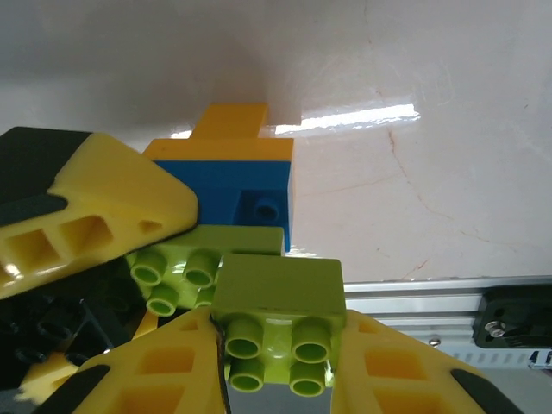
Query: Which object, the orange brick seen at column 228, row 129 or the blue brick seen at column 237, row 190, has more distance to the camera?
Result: the orange brick
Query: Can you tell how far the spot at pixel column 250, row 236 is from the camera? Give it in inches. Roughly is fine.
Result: 4 inches
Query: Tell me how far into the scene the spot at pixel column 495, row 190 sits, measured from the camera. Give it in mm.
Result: 196 millimetres
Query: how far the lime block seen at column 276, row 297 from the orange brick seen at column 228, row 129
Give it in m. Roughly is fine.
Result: 0.09 metres
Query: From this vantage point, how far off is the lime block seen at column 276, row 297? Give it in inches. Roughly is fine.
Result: 3 inches
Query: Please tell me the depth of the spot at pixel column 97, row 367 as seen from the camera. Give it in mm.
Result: 63 millimetres
